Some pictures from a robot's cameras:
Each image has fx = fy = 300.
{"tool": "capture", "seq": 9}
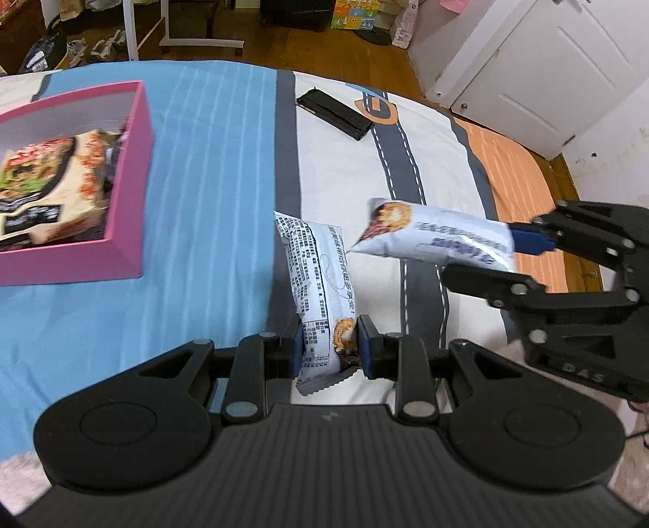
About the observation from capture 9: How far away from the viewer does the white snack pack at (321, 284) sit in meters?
approx. 0.151 m
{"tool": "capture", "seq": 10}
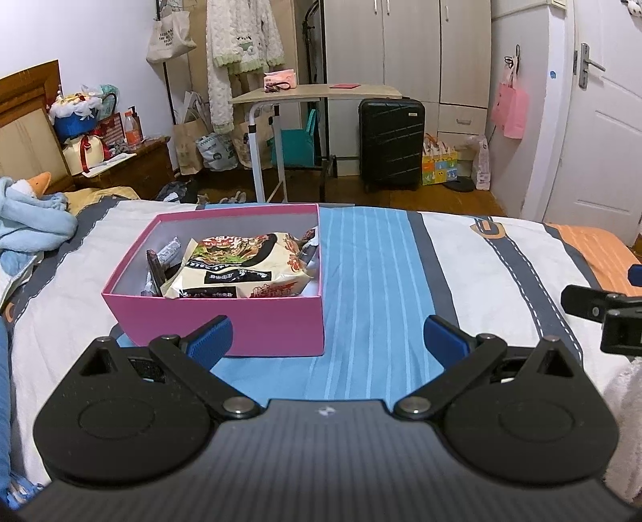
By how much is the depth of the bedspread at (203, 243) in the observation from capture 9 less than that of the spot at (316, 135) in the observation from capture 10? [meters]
1.289 m
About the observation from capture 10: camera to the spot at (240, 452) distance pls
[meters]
approx. 0.045 m
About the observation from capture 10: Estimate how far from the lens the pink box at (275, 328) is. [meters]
approx. 0.327 m
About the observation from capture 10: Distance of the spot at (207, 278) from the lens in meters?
approx. 0.309 m
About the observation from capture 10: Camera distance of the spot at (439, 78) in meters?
approx. 1.484 m
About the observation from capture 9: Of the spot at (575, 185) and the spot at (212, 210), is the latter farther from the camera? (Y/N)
N
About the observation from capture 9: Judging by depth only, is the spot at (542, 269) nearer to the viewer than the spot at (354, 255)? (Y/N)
N
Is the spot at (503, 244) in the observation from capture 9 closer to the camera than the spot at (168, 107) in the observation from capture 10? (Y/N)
Y
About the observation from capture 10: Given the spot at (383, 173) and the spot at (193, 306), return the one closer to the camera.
the spot at (193, 306)
